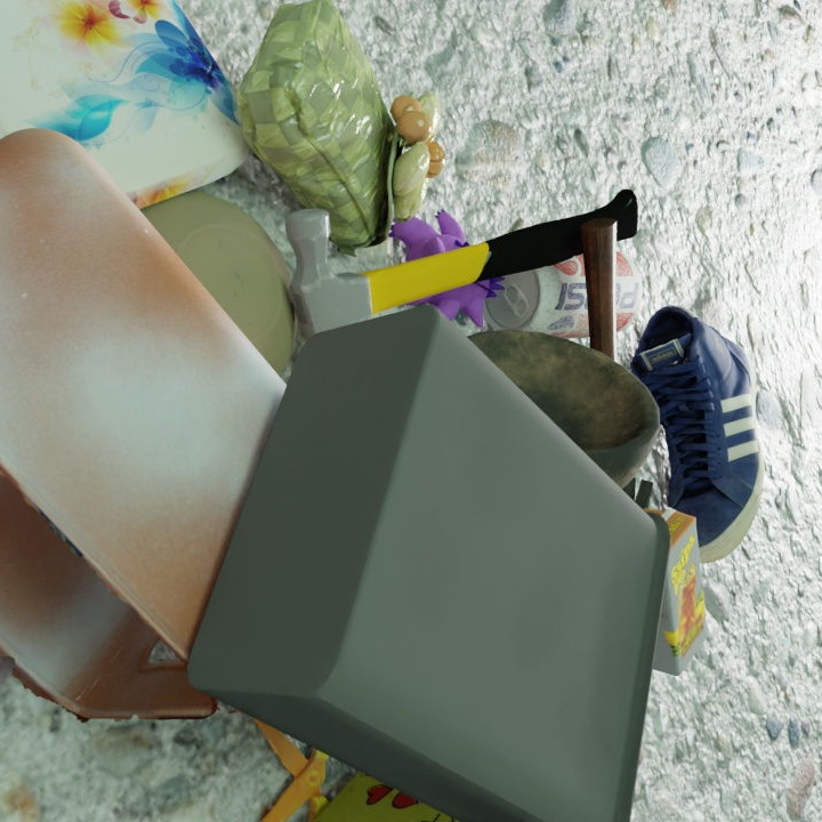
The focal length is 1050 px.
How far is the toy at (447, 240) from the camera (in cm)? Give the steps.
Opposite edges: (402, 221), (480, 328)
True size ≈ 10.4 cm
Apparent size = √((480 - 402)² + (328 - 221)²) = 132 px
Depth = focal length · true size / apparent size = 1050 · 10.4 / 132 = 82.7 cm
